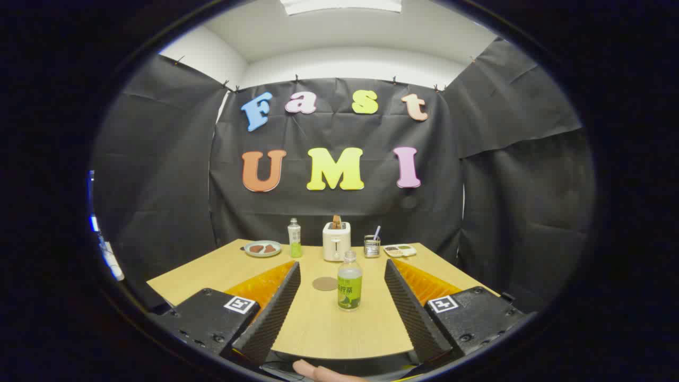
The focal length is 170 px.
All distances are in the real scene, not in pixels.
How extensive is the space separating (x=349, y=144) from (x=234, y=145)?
83.1 centimetres

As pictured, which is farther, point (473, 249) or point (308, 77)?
point (308, 77)

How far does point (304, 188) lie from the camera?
40.09 inches

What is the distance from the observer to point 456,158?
999mm

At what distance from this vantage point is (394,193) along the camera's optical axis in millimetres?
1014

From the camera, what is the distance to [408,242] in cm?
99.6

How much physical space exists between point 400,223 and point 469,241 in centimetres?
52.8

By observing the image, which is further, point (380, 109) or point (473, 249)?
point (380, 109)

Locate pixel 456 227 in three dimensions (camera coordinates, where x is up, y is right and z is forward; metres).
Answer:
(-0.257, 0.771, 0.965)

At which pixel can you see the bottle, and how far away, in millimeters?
[349, 281], 334 millimeters

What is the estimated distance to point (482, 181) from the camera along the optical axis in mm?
800

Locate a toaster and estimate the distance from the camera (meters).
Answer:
(336, 241), 0.693 meters

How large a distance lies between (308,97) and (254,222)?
1.08 m

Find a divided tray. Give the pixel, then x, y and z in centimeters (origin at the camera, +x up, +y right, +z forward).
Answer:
(401, 250), at (-32.1, 28.4, 77.7)

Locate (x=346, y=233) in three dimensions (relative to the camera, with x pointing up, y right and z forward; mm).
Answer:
(-188, 10, 712)

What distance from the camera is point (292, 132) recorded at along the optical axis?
3.421 feet

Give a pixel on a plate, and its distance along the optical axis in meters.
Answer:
(262,249), 0.754 meters

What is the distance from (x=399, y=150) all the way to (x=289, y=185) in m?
0.74

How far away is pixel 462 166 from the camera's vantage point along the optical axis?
0.98 metres

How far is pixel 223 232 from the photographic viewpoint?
0.94m
